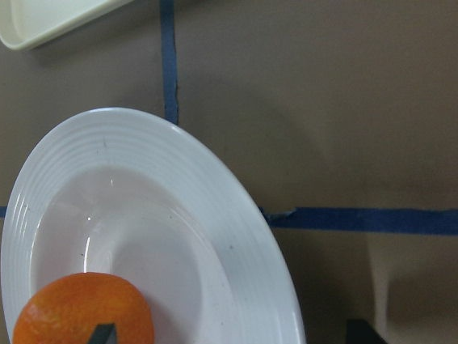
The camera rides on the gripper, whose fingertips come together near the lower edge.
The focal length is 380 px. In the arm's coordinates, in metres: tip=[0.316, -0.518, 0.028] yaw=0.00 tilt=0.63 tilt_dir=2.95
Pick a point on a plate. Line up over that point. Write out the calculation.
Plate: at (119, 194)
Where the gripper would land: (233, 326)
Offset right in the image ~ -0.077 m
Offset up in the image ~ 0.058 m
Image right, in the arm's axes = (cos(yaw), sin(yaw)) = (cos(0.00), sin(0.00)) = (1.000, 0.000)
Image up, in the arm's axes = (-sin(yaw), cos(yaw)) = (0.000, 1.000)
Move = offset right * image right + offset up * image up = -0.077 * (1.000, 0.000) + 0.058 * (0.000, 1.000) = (-0.077, 0.058) m
Goal = tip + move = (0.316, -0.518) + (-0.077, 0.058) = (0.239, -0.460) m
Length of the move = sqrt((-0.077)**2 + 0.058**2) = 0.096 m
Lined up before moving (within 0.02 m)? 0.096 >= 0.02, so no
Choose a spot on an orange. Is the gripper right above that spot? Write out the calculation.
Orange: at (56, 323)
Where the gripper would land: (233, 326)
Offset right in the image ~ -0.078 m
Offset up in the image ~ -0.003 m
Image right, in the arm's axes = (cos(yaw), sin(yaw)) = (cos(0.00), sin(0.00)) = (1.000, 0.000)
Image up, in the arm's axes = (-sin(yaw), cos(yaw)) = (0.000, 1.000)
Move = offset right * image right + offset up * image up = -0.078 * (1.000, 0.000) + (-0.003) * (0.000, 1.000) = (-0.078, -0.003) m
Goal = tip + move = (0.316, -0.518) + (-0.078, -0.003) = (0.238, -0.521) m
Length of the move = sqrt((-0.078)**2 + (-0.003)**2) = 0.078 m
Lined up (within 0.02 m)? 0.078 >= 0.02, so no
